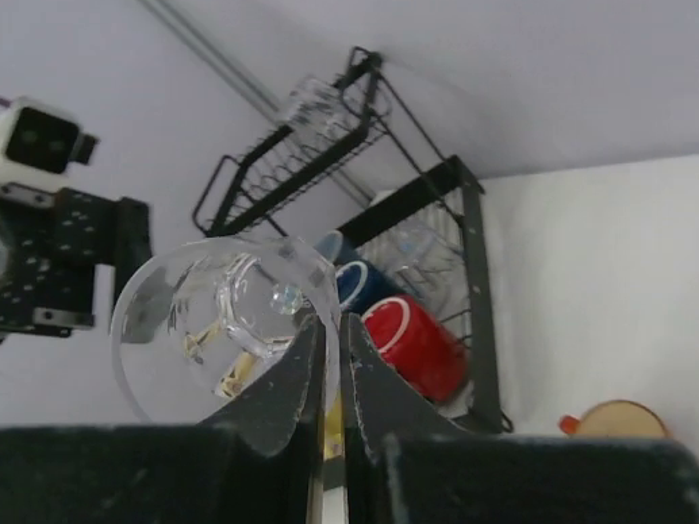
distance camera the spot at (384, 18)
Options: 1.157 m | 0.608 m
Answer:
0.608 m
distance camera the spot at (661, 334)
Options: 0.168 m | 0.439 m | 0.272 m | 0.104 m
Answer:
0.439 m
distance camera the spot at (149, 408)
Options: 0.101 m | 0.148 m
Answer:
0.148 m
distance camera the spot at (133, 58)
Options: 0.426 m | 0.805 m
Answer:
0.805 m
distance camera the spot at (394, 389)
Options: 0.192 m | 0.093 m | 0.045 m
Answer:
0.093 m
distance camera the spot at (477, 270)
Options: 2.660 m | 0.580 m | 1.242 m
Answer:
0.580 m
